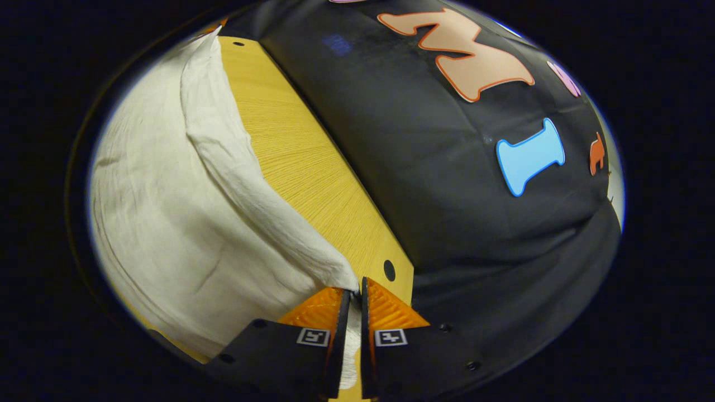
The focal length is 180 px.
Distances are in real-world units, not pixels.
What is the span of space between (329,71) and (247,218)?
0.48m

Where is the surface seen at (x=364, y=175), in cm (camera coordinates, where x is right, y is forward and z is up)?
(1.6, 47.1, 9.1)

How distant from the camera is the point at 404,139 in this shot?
387 millimetres

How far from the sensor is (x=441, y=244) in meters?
0.48

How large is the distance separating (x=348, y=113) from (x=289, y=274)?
43.4cm

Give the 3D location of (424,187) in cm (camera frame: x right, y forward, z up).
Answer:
(16.3, 41.7, 4.9)

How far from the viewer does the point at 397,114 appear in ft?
1.20

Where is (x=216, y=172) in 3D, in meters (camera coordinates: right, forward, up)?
(-0.113, 0.106, 0.029)

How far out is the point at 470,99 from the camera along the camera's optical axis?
28.4cm

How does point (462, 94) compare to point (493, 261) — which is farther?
point (493, 261)

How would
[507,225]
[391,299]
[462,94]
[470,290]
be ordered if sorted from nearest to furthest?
[391,299], [462,94], [507,225], [470,290]

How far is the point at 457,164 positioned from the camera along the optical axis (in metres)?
0.36

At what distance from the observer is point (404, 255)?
0.54 metres

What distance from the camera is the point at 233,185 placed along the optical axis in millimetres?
113

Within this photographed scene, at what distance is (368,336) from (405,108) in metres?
0.45

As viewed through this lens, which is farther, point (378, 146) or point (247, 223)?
point (378, 146)

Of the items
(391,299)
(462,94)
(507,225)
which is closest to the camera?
(391,299)

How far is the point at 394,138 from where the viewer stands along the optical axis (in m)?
0.39

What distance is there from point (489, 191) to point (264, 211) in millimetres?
467

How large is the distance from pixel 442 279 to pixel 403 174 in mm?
446

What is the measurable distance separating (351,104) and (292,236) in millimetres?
417

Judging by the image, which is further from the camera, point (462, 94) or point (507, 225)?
point (507, 225)

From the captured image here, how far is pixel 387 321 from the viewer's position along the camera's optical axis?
7.0 cm
